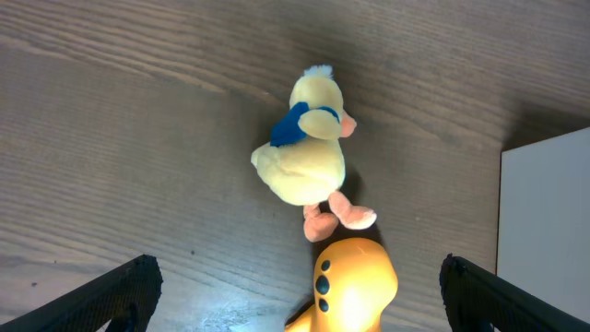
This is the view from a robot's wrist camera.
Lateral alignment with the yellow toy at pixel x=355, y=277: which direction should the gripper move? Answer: right
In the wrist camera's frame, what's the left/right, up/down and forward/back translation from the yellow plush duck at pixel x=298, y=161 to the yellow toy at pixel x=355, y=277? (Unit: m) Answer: right 0.042 m, down 0.085 m and back 0.008 m
